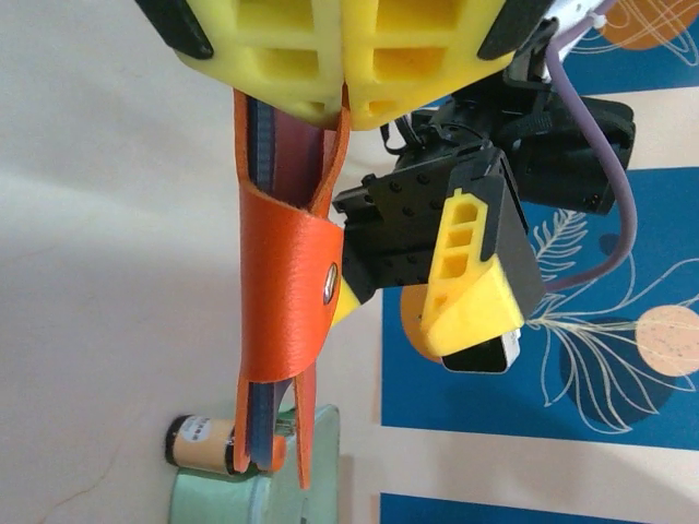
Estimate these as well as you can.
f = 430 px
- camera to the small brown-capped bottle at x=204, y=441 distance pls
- 358 millimetres
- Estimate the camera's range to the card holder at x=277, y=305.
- 85 millimetres
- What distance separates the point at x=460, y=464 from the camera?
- 668 millimetres
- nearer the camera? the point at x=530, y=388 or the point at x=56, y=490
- the point at x=56, y=490
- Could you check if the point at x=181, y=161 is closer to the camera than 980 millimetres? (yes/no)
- yes
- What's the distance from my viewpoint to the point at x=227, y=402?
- 471 millimetres
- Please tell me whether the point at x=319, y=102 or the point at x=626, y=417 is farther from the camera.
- the point at x=626, y=417
